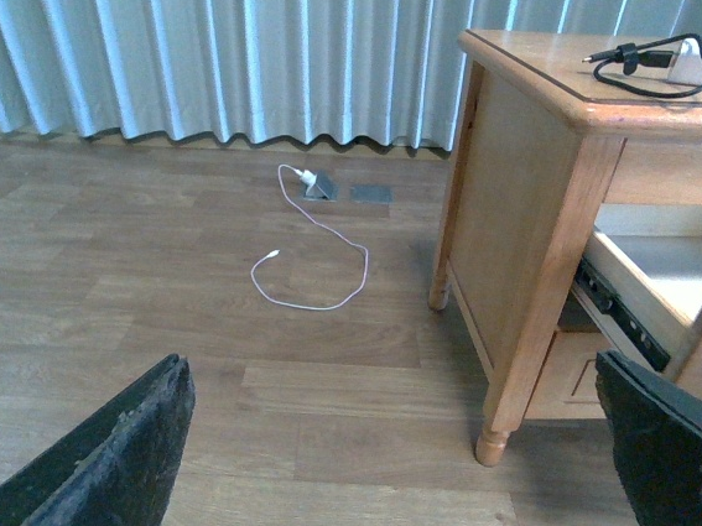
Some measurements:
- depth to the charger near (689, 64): 17.8 in
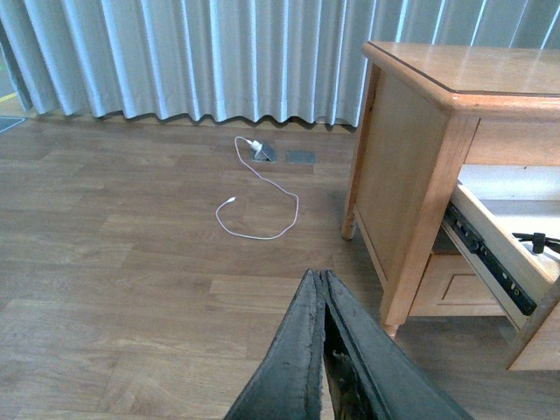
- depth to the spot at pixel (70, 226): 41.2 in
